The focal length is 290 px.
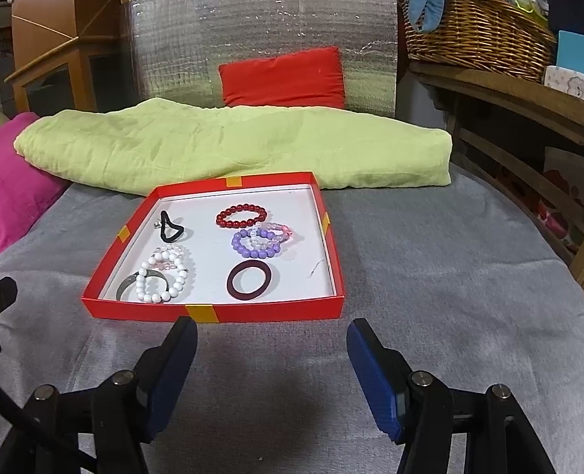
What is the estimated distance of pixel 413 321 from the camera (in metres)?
0.250

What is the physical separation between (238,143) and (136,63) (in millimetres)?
780

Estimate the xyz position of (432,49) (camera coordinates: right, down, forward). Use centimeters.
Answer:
(36.2, -47.2, 55.4)

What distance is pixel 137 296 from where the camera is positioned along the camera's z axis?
0.893 feet

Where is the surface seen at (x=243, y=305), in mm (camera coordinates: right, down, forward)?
(-41, 58, 236)

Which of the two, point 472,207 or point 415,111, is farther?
point 415,111

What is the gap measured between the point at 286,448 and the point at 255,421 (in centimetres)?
3.1

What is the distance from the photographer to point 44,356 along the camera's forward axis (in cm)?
19.8

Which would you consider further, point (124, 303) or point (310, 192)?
point (310, 192)

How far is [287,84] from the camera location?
0.838 meters

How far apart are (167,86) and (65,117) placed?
1.799 ft

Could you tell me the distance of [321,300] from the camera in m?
0.239

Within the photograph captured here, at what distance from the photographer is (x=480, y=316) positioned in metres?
0.247

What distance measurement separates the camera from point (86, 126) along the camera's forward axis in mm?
457

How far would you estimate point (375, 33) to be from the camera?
768 millimetres

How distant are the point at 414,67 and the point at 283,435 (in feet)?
3.501

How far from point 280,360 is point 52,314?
0.896 feet

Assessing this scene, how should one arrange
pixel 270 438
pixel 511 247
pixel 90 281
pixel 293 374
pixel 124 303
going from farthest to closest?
1. pixel 511 247
2. pixel 90 281
3. pixel 124 303
4. pixel 293 374
5. pixel 270 438

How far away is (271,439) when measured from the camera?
0.165 m

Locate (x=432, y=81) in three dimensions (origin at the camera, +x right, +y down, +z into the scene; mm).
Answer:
(452, -492, 743)

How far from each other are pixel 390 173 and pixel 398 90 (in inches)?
26.52

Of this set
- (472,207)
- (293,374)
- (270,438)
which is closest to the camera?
(270,438)

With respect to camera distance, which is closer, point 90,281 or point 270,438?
point 270,438
